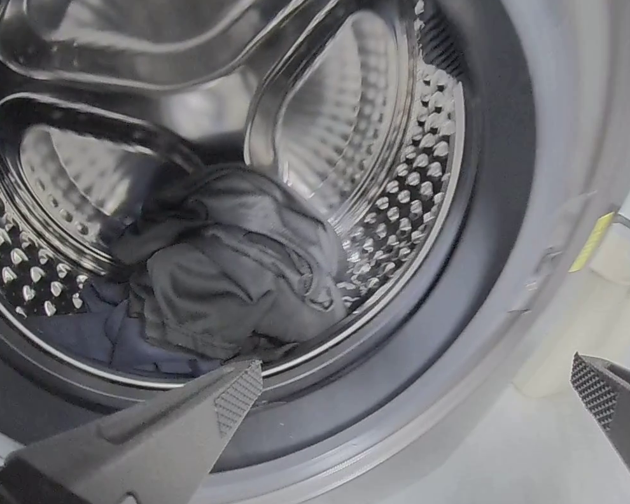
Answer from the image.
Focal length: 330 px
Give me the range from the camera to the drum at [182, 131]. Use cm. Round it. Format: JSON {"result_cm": 33}
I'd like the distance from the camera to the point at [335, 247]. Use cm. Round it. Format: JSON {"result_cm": 29}
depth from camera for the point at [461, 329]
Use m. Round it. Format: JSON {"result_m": 0.20}
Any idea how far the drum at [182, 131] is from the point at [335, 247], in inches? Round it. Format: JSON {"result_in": 8}
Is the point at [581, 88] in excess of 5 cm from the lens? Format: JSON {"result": true}
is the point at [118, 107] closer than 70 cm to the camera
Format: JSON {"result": true}
